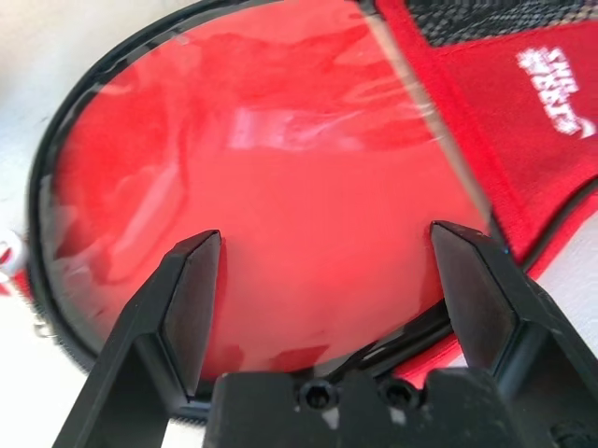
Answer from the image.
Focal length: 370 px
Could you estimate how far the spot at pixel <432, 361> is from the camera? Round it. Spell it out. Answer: four inches
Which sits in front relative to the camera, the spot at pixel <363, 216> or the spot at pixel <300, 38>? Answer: the spot at pixel <363, 216>
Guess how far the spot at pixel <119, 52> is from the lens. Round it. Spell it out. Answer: six inches
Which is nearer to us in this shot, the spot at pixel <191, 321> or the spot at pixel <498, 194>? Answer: the spot at pixel <191, 321>
